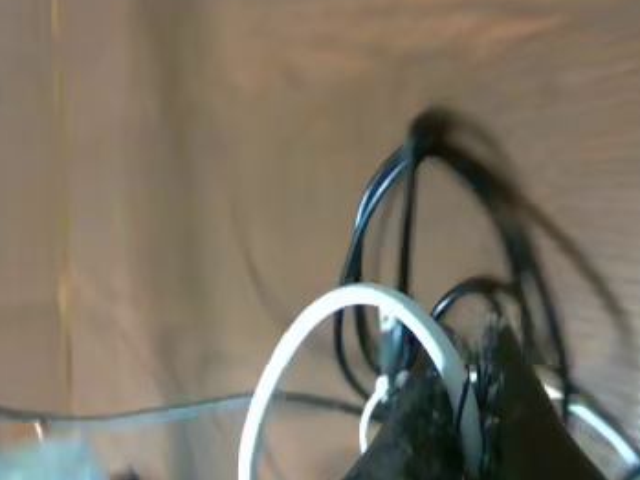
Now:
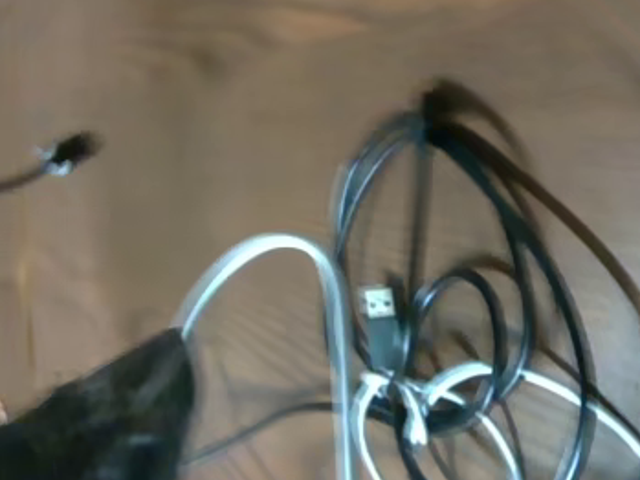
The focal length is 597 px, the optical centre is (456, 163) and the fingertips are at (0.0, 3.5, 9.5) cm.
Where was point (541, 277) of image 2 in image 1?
[535, 293]
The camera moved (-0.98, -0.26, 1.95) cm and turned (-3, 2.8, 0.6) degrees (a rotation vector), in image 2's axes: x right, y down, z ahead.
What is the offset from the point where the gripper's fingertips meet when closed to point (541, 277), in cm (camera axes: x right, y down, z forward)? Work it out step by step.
In image 1: (535, 293)
Lens distortion: small
Without the rotation = (535, 293) rotated by (3, -2.8, -0.6) degrees = (506, 259)
Shift in x = 506 - 541 = -35 px
Pixels from centre = 506 - 456 = 50 px
Depth = (focal length * move right - pixels from centre * move ahead) / shift = (597 * (-0.98) - 50 * 1.95) / (-35) = (-585.06 - 97.5) / (-35) = -682.56 / (-35) = 19.5 cm
Right of the camera = (x - centre x) * depth / focal length = (541 - 456) * 19.5 / 597 = 2.8 cm
Down from the camera = (y - centre y) * depth / focal length = (277 - 163) * 19.5 / 597 = 3.7 cm
Offset = (right, down, depth) - fingertips = (2.8, 3.7, 19.5) - (0.0, 3.5, 9.5) = (2.8, 0.2, 10.0) cm
Is that point where the fingertips would close? no
